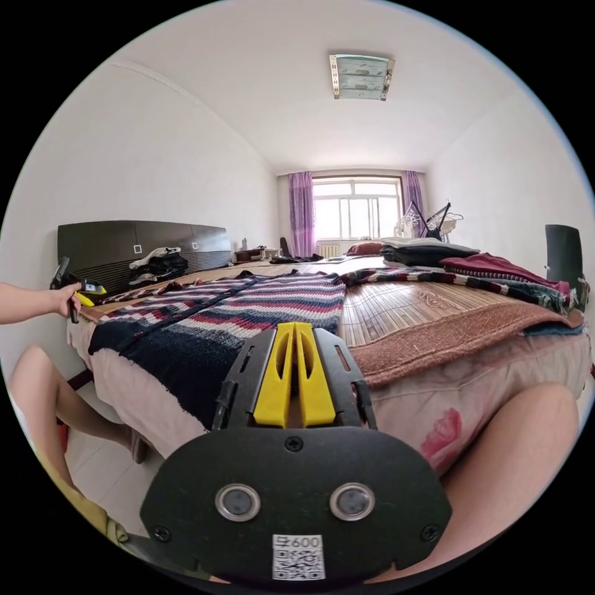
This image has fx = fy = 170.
[request] In this photo, does the spot at pixel <227, 313> lie less than 40 cm from the point the shot was taken from?
[reply] Yes
[request] Depth-wise, which is further back, the spot at pixel <377, 167> or the spot at pixel <315, 284>? Answer in a sentence.
[reply] The spot at pixel <377, 167> is further.
[request] does the spot at pixel <203, 290> sit closer to the lens than the spot at pixel <401, 177> does
[reply] Yes
[request] Judging from the image, how far is the spot at pixel <377, 167> from the spot at pixel <227, 313>? Tell me briefly.
[reply] About 448 cm, straight-line.
[request] Which is more close to camera, the spot at pixel <325, 170> or the spot at pixel <351, 150>? Tell me briefly.
[reply] Looks like the spot at pixel <351, 150>.
[request] Estimate the real-world distance between the spot at pixel <203, 290> and the spot at pixel <325, 170>. Tell me briefly.
[reply] Just about 432 cm.
